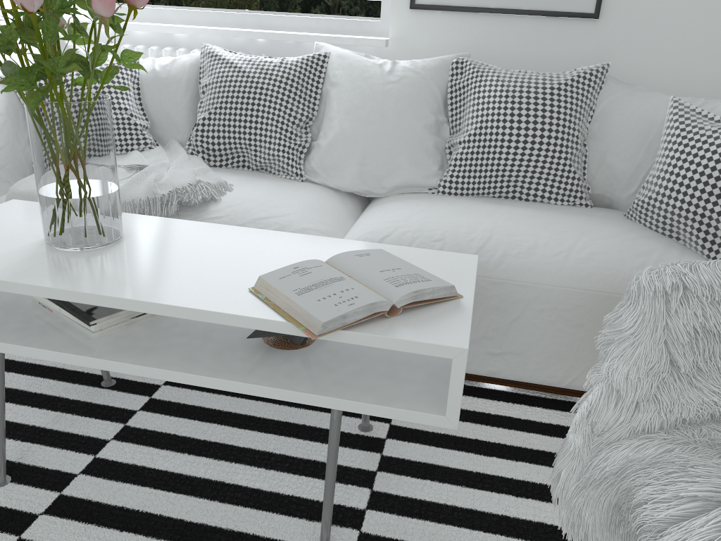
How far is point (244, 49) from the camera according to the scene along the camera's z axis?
8.82 feet

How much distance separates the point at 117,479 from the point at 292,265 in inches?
26.5

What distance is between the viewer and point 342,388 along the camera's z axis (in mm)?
1137

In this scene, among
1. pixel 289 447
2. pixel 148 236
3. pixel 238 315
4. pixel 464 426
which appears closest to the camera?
pixel 238 315

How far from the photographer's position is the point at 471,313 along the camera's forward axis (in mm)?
1139

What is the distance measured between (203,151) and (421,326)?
1.49 m

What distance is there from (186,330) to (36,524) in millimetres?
501

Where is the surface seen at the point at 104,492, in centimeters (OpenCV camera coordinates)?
(-57, 49, 138)

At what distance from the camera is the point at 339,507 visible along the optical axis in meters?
1.38

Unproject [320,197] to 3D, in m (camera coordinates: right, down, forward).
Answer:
(-0.13, -0.24, 2.08)

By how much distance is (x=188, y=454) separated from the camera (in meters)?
1.51

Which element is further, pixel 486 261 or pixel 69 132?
pixel 486 261

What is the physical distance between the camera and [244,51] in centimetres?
263

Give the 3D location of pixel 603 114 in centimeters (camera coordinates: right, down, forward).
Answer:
(81, -52, 207)

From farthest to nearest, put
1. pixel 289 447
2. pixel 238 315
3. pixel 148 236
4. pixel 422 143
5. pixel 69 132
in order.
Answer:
pixel 422 143 → pixel 289 447 → pixel 148 236 → pixel 69 132 → pixel 238 315

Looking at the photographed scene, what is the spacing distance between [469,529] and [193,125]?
5.78 ft

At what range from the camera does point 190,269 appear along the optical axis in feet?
4.14

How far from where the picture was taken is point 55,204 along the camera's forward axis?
1.28m

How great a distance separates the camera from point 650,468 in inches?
33.6

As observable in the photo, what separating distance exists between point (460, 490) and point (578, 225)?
0.86m

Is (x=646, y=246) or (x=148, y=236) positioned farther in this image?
(x=646, y=246)

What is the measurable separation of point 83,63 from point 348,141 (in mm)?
1023
